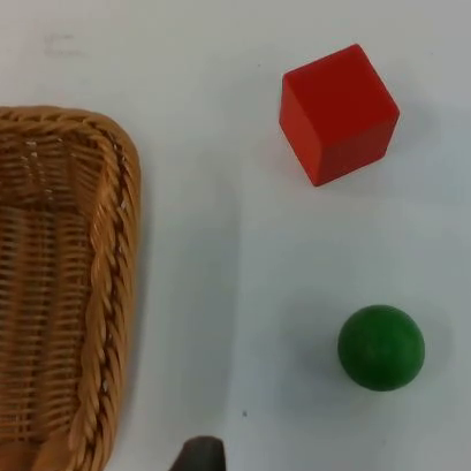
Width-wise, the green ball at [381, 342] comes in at 4 centimetres.
